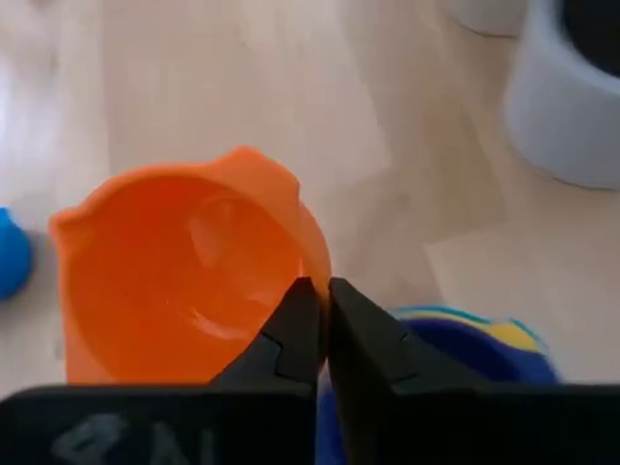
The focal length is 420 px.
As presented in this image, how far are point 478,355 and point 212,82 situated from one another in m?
0.251

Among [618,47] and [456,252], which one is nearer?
[618,47]

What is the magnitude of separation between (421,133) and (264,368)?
0.724 feet

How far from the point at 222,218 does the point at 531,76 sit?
0.156m

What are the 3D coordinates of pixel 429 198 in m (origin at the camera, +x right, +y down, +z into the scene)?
(0.066, -0.019, 0.240)

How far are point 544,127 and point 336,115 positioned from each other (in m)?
0.117

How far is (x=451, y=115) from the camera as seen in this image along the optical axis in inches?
10.00

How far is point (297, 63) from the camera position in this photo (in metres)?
0.291

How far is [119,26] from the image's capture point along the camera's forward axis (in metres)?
0.344

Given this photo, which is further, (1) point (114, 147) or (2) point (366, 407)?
(1) point (114, 147)

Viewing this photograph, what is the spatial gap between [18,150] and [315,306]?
13.64 inches

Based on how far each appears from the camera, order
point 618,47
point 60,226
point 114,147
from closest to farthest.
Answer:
point 60,226 < point 618,47 < point 114,147

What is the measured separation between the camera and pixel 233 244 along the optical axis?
0.432 feet

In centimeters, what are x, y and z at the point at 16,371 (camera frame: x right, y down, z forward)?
(-19.2, 9.1, 26.0)

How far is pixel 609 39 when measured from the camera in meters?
0.174

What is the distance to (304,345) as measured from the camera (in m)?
0.069

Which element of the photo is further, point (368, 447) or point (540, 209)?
point (540, 209)

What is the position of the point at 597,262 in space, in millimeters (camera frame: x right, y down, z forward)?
(139, 15, 212)

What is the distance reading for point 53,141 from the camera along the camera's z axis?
0.318 meters

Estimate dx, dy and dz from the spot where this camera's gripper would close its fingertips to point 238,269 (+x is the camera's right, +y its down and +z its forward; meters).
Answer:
(-0.026, -0.007, 0.023)

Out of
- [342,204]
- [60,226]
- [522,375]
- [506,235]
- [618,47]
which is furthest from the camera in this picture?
[342,204]

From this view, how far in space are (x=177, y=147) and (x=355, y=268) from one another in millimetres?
152

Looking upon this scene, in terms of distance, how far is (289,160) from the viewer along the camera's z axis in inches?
10.51

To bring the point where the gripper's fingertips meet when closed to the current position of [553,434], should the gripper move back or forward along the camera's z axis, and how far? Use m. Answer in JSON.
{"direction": "back", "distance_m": 0.073}

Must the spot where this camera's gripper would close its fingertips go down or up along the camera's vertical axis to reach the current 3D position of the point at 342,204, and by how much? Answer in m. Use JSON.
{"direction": "up", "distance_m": 0.035}

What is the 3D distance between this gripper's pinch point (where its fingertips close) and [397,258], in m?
0.131

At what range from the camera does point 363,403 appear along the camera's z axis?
0.072 meters
